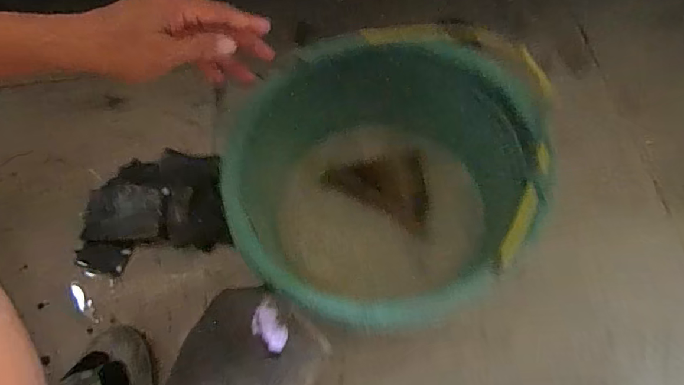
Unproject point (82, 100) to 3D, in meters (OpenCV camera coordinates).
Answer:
(-0.397, -0.141, 0.676)

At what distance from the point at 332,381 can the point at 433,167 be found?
267 millimetres

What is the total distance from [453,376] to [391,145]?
267 millimetres

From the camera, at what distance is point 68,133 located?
660mm

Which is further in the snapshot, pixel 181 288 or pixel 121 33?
pixel 181 288

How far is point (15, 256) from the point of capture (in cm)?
58.0

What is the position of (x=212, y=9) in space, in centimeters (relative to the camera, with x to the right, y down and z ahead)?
(-9.9, -14.0, 34.1)

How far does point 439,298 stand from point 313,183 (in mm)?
236

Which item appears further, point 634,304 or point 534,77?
point 634,304

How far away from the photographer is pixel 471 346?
1.784ft

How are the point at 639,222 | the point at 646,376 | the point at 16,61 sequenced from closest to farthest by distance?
the point at 16,61 < the point at 646,376 < the point at 639,222

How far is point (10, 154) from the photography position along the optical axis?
63.3 centimetres

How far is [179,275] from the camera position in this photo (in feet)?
1.880

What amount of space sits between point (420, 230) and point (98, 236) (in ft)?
1.360

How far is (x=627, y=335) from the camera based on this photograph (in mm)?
530

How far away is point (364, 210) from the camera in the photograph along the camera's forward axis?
1.773 ft

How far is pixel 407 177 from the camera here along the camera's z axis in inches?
20.85

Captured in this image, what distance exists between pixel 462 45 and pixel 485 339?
0.331m

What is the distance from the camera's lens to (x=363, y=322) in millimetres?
363

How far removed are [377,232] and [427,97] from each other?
162mm

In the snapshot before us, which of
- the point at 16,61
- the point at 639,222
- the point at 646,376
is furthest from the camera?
the point at 639,222

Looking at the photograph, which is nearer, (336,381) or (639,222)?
(336,381)

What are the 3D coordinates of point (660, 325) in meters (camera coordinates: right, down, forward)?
(0.352, 0.147, 0.535)
